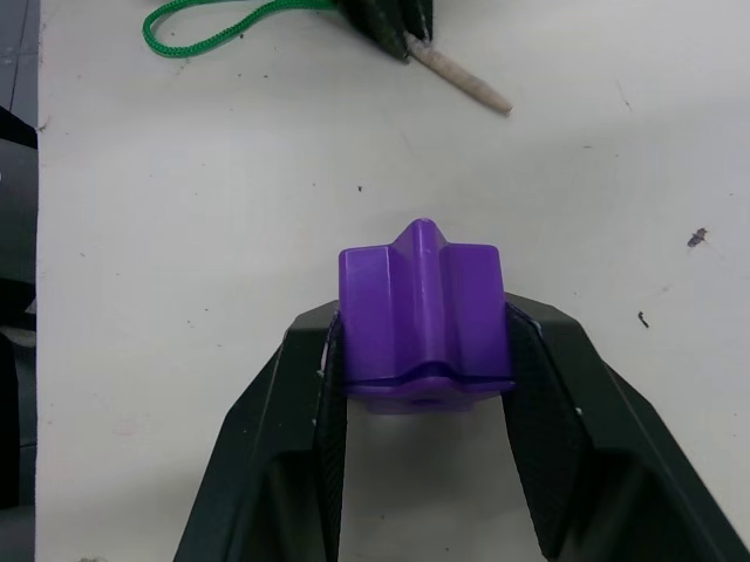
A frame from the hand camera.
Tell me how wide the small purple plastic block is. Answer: 29 mm
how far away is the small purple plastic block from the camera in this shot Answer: 79 mm
